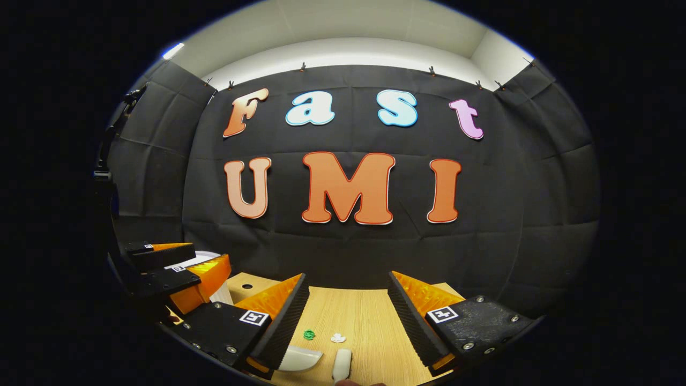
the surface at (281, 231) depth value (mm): 653
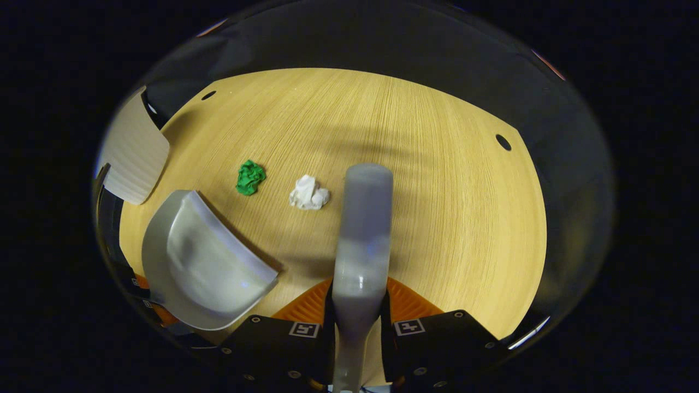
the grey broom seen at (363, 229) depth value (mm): 105
